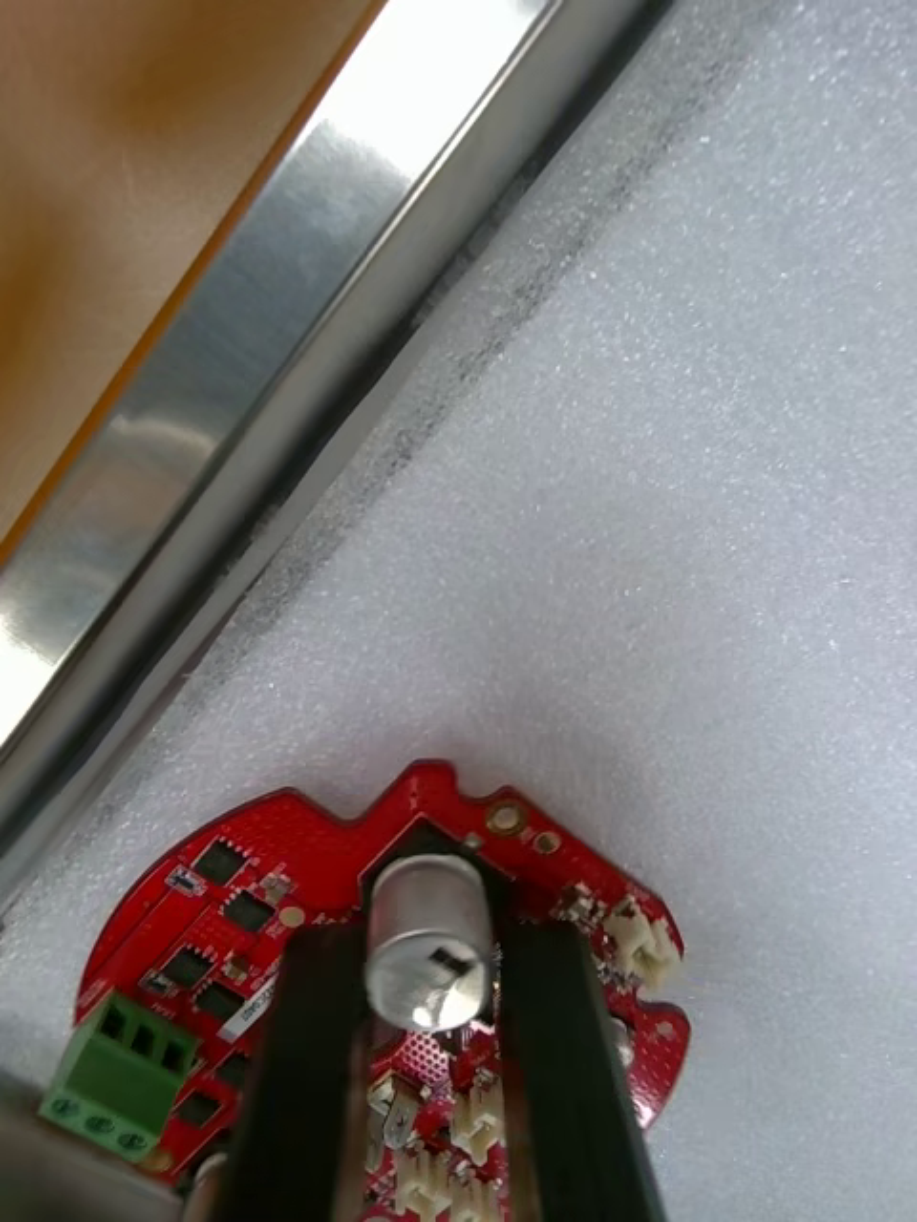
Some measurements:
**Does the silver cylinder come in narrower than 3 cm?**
yes

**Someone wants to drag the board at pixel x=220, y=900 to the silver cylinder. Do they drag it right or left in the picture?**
right

